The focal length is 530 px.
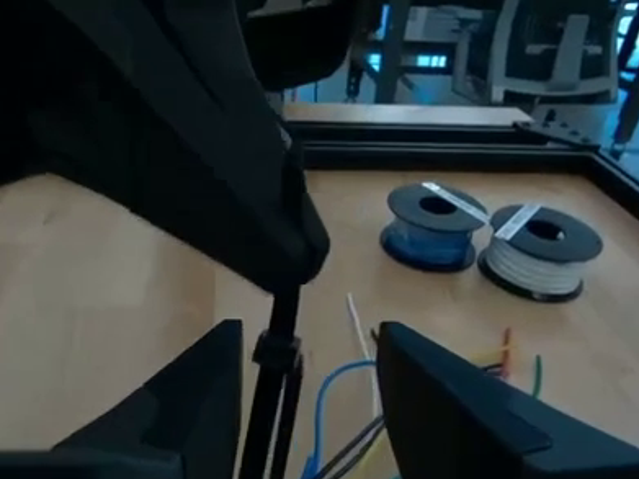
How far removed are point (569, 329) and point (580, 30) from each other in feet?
6.349

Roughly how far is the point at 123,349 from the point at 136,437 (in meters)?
0.235

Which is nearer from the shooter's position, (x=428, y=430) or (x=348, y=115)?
(x=428, y=430)

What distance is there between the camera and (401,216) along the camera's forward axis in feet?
1.187

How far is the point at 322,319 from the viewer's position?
0.315m

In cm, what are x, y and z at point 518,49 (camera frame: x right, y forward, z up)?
(69.7, 195.4, 66.9)

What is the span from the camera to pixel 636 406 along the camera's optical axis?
0.287 metres

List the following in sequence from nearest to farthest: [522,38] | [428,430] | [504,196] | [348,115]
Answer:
[428,430] < [504,196] < [348,115] < [522,38]

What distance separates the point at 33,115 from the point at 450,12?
2385 mm

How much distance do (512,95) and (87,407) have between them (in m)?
2.092

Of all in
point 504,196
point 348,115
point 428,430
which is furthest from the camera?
point 348,115

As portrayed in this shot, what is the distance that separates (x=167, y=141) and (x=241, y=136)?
0.012 metres

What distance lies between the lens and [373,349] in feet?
0.981

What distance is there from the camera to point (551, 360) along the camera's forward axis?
1.011 ft

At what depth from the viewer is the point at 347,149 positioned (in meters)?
0.487

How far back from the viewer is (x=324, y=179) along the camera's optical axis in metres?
0.473

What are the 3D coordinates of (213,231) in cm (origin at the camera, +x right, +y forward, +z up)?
(-1.8, 8.7, 0.1)

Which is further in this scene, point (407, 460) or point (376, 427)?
point (376, 427)

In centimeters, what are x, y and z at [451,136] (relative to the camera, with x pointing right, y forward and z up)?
(13.1, 54.8, 10.3)

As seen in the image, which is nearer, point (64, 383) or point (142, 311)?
point (64, 383)

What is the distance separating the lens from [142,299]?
0.309 meters

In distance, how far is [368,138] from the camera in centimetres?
53.6

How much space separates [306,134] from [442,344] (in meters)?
0.274
